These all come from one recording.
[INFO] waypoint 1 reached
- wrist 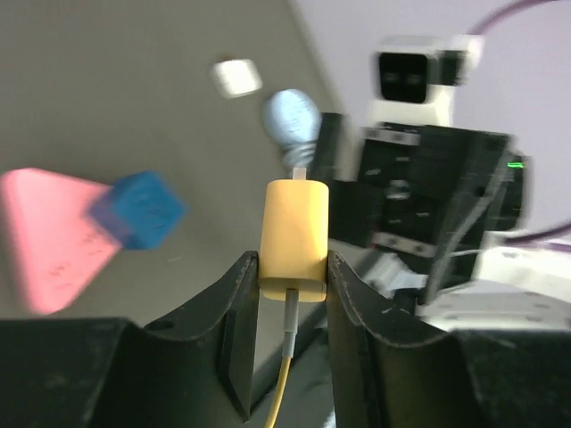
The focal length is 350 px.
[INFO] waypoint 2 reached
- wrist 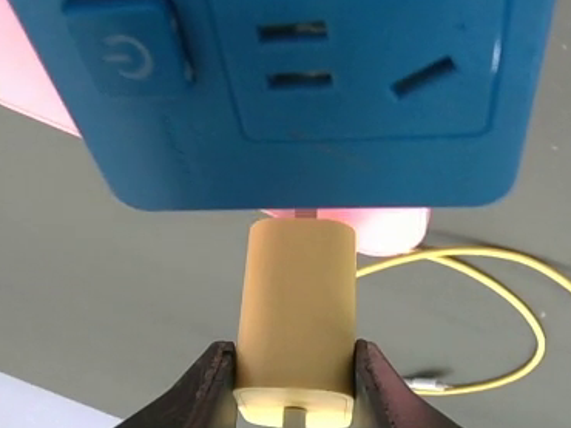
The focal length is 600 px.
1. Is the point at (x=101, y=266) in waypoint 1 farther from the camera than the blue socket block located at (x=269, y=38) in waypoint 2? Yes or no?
yes
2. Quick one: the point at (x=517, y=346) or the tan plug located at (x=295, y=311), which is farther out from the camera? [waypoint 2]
the point at (x=517, y=346)
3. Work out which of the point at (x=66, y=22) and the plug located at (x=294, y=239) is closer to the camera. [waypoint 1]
the plug located at (x=294, y=239)
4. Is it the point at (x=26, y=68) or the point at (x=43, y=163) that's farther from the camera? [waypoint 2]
the point at (x=43, y=163)
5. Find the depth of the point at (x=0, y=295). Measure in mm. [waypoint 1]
317 mm
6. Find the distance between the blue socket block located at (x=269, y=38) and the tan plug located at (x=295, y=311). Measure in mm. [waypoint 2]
80 mm
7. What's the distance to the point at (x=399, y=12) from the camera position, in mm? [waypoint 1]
686 mm
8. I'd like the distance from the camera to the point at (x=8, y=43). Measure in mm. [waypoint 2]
147 mm
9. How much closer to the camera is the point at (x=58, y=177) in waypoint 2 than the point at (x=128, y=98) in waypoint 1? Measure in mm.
167 mm
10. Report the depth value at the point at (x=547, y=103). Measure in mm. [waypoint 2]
167 mm
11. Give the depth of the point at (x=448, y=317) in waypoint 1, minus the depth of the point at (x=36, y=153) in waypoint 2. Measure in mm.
240 mm
